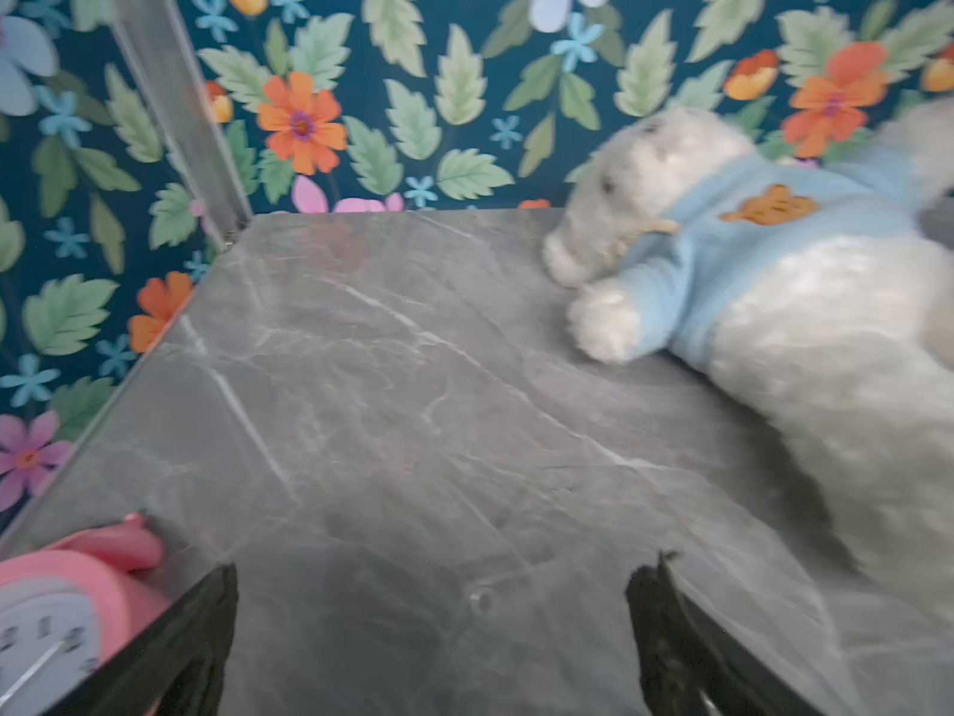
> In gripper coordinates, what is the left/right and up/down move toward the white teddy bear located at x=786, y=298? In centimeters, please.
Right by 16.3 centimeters, up by 2.8 centimeters.
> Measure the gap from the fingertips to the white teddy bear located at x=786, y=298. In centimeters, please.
Roughly 20.3 centimeters.
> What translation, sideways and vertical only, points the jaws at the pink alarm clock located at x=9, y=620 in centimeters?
Left by 15.9 centimeters, down by 5.9 centimeters.
